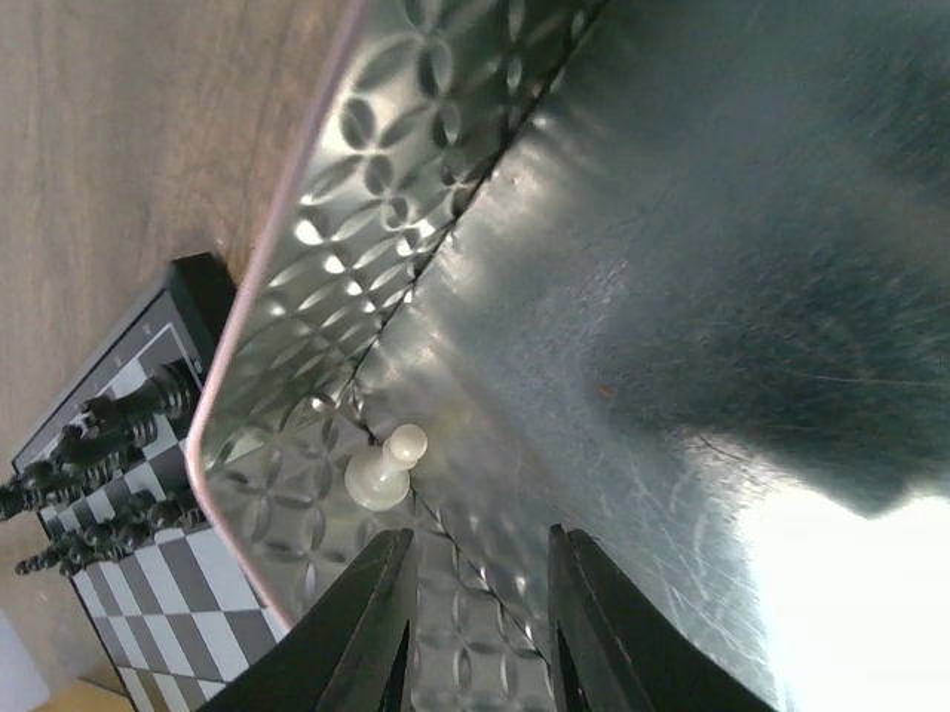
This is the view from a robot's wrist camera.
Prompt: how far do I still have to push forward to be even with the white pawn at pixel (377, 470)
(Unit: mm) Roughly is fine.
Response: 39 millimetres

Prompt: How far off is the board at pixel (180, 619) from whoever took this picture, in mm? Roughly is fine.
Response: 248 millimetres

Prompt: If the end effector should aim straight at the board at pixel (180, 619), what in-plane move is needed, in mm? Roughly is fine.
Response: 129 millimetres to the left; 137 millimetres down

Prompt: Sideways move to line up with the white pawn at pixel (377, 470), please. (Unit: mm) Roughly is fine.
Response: 24 millimetres to the left

